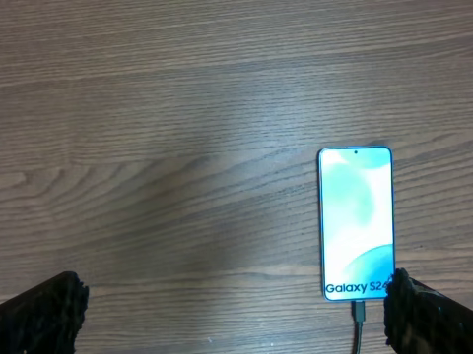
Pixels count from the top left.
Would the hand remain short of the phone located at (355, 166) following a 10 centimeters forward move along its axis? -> Yep
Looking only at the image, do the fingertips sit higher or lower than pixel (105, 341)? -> Higher
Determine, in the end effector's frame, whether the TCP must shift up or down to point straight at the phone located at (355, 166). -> Down
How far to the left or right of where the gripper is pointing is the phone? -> 11.8 centimeters right
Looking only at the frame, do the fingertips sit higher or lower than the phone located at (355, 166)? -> Lower
